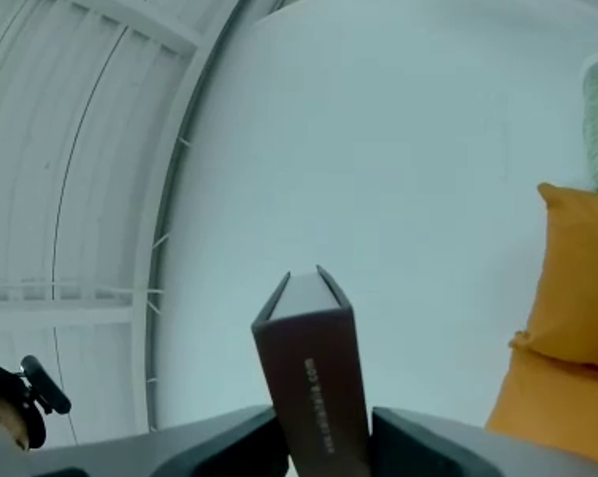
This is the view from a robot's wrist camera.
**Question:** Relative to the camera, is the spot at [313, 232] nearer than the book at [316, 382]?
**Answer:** No

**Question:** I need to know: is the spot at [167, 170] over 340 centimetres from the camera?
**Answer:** No

